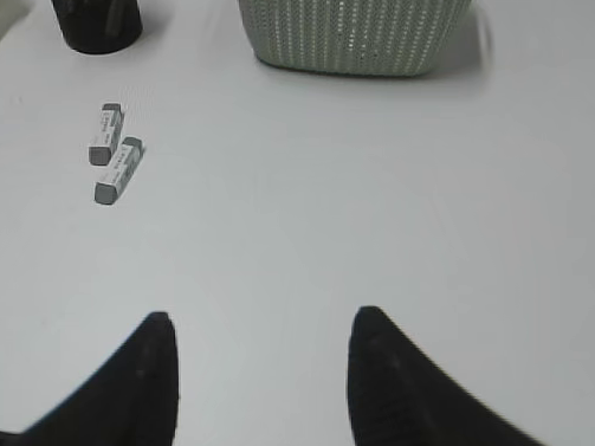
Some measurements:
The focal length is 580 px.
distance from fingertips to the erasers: 37 centimetres
